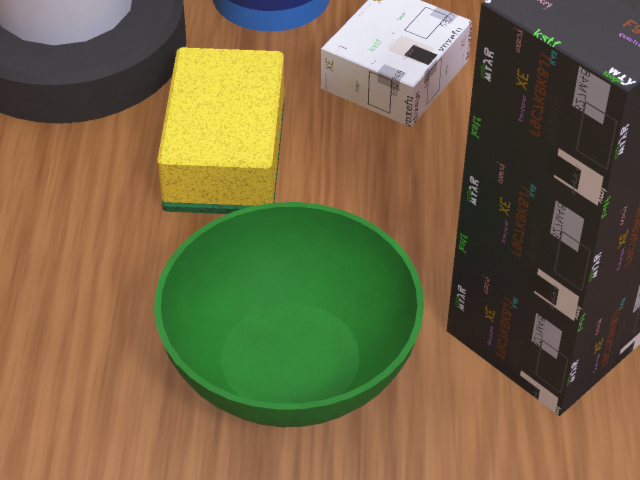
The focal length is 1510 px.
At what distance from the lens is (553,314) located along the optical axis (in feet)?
2.09

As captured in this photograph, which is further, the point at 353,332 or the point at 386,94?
the point at 386,94

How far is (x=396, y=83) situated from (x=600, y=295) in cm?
20.5

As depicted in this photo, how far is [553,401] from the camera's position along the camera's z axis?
0.67 meters

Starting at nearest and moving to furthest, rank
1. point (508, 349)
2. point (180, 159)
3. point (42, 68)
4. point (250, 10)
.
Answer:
1. point (508, 349)
2. point (180, 159)
3. point (42, 68)
4. point (250, 10)

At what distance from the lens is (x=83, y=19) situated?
78.6cm

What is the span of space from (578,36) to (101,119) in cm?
33.2

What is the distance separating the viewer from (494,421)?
676 millimetres

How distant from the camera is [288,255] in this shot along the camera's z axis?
2.341 ft

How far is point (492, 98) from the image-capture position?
59.0cm

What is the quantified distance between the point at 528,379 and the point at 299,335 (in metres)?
0.11

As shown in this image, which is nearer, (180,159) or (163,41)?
(180,159)

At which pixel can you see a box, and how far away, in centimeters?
(395,57), 79.6 centimeters

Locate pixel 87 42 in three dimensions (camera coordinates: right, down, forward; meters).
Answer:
(-0.123, -0.104, 0.796)

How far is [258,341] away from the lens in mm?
701

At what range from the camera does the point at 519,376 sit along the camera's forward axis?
0.68 m

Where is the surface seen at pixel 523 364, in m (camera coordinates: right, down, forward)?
(0.091, 0.056, 0.676)

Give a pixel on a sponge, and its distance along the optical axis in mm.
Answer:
(222,130), 748 mm

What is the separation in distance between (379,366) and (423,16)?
9.01 inches
